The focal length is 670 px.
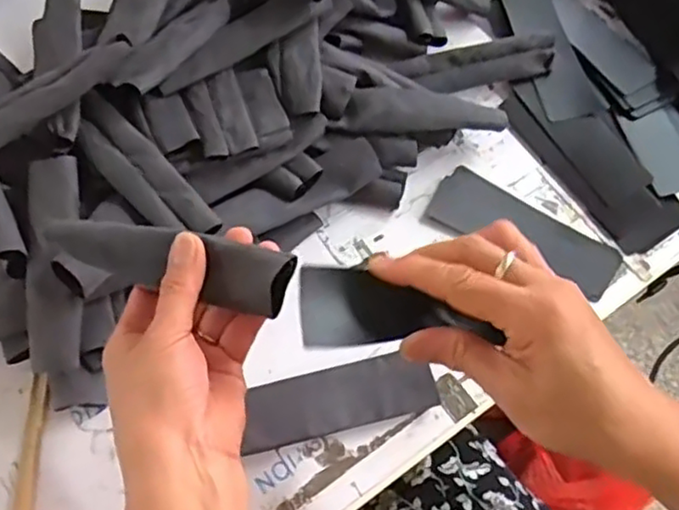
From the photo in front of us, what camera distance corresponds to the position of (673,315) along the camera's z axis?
1410mm

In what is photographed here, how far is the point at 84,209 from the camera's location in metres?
0.478

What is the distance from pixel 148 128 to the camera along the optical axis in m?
0.483

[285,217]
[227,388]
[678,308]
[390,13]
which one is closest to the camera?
[227,388]

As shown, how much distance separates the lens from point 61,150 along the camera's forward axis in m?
0.476

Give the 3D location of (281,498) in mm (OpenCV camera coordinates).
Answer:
(-39, 164, 452)

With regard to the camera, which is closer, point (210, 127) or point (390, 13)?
point (210, 127)

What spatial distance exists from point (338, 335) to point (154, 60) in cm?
26.7

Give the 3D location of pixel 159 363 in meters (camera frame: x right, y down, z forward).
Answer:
(-0.088, 0.053, 0.325)

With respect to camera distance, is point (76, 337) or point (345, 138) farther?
point (345, 138)

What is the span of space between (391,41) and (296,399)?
0.327 meters

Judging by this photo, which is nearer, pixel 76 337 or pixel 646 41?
pixel 76 337

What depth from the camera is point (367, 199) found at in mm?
552

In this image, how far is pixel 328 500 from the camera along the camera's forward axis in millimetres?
456

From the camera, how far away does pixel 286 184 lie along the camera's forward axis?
0.514 meters

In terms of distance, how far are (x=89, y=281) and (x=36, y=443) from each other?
0.121 m

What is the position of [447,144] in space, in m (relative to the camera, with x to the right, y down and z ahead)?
(0.093, -0.095, 0.581)

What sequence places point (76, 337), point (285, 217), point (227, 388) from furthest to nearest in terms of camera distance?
1. point (285, 217)
2. point (76, 337)
3. point (227, 388)

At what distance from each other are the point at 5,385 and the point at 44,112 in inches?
7.64

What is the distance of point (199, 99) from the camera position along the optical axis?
49.7 centimetres

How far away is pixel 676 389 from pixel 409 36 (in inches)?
41.26

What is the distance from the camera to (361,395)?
1.542 feet
